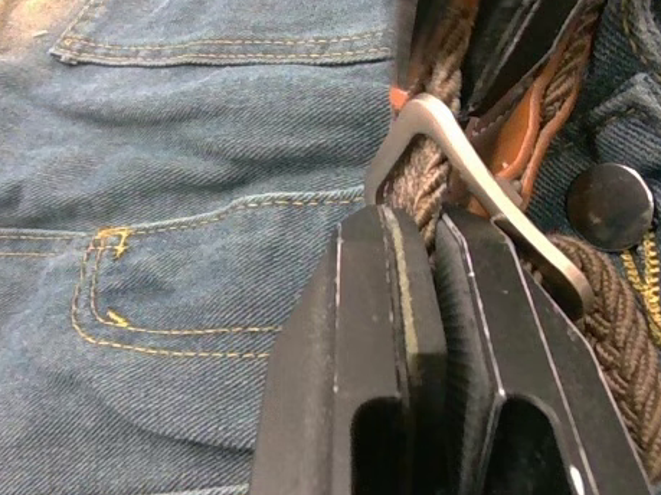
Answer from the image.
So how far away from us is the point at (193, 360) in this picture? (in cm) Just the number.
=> 14.5
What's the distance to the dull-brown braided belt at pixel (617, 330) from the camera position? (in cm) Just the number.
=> 8.2
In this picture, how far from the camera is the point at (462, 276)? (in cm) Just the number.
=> 7.0
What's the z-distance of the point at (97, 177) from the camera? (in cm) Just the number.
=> 20.9
